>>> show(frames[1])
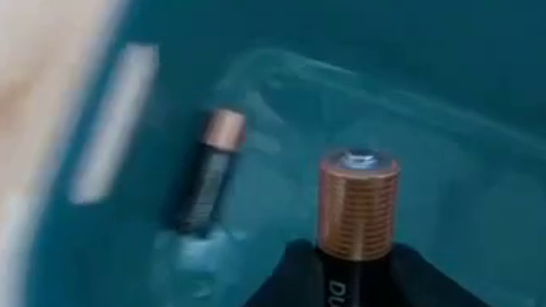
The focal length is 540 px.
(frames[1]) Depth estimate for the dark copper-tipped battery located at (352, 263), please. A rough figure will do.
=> 0.09 m
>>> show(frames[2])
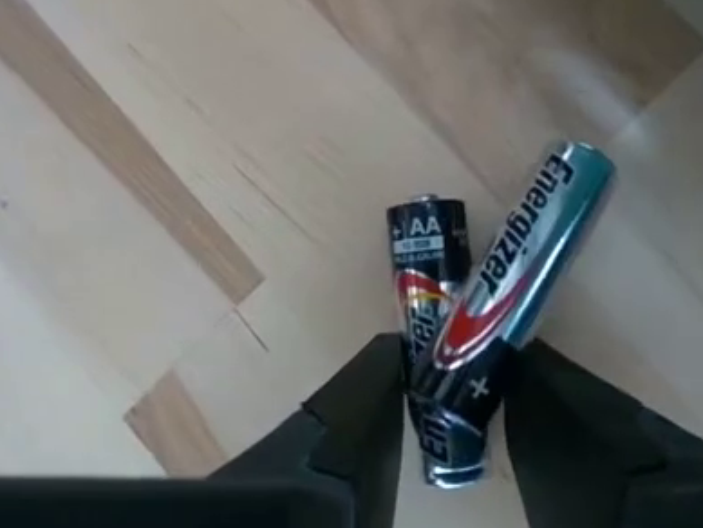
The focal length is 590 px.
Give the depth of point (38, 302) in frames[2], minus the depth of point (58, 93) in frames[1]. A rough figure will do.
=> -0.10 m
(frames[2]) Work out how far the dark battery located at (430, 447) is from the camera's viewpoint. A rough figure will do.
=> 0.09 m
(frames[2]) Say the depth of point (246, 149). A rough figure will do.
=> 0.11 m
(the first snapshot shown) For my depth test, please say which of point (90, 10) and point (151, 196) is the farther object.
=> point (90, 10)
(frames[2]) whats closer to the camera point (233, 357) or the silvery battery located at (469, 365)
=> the silvery battery located at (469, 365)
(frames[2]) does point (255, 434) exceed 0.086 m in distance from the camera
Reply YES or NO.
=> YES
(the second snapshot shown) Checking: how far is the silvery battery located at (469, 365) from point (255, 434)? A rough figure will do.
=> 0.05 m
